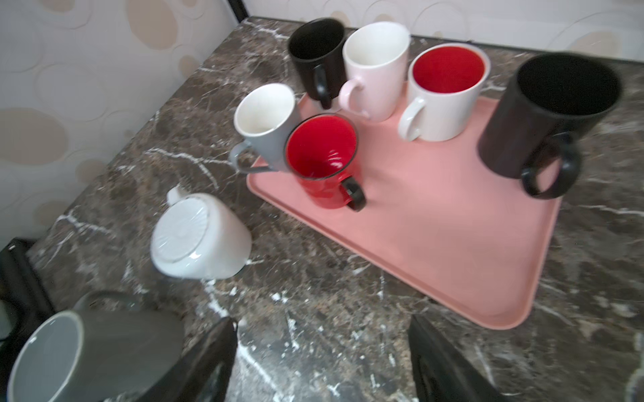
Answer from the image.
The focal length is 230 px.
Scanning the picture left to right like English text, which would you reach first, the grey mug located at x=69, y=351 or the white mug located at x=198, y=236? the grey mug
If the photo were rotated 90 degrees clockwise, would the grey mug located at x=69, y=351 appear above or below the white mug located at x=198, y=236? above
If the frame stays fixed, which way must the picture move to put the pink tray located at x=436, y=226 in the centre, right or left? left
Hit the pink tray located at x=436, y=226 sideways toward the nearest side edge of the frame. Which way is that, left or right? right
